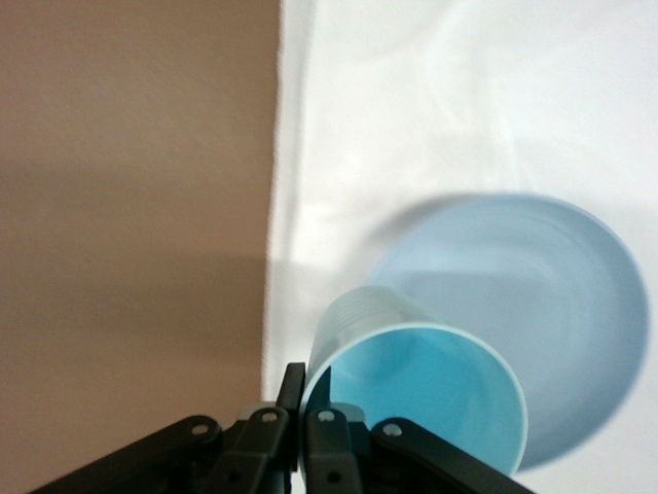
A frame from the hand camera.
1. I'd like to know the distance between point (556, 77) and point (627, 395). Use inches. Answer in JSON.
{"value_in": 8.9}
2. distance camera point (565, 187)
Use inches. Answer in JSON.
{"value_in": 10.5}
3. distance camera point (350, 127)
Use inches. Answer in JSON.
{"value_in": 10.1}
